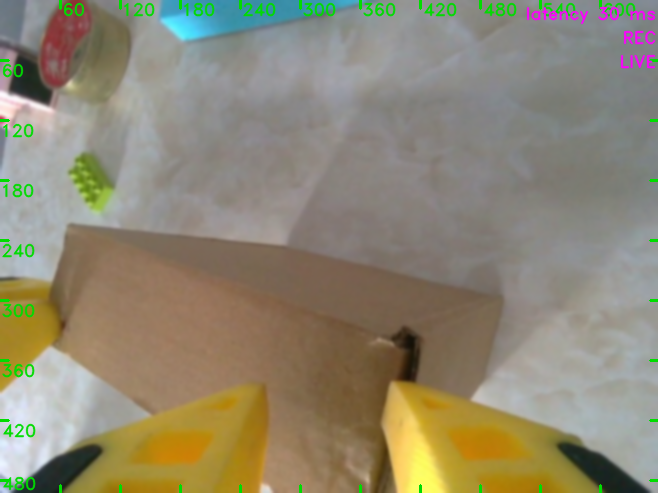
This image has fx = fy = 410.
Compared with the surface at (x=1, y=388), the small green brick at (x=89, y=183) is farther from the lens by 268 millimeters.
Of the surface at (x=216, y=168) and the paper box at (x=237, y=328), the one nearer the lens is the paper box at (x=237, y=328).
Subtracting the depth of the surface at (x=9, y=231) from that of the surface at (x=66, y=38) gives -105 millimeters.
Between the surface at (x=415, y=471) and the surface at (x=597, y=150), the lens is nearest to the surface at (x=415, y=471).
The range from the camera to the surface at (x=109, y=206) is 408 millimeters.
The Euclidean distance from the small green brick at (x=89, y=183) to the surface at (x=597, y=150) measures 431 millimeters.
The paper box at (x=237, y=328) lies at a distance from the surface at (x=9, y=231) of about 550 millimeters.
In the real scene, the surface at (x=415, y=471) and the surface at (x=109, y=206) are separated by 419 millimeters, point to point.
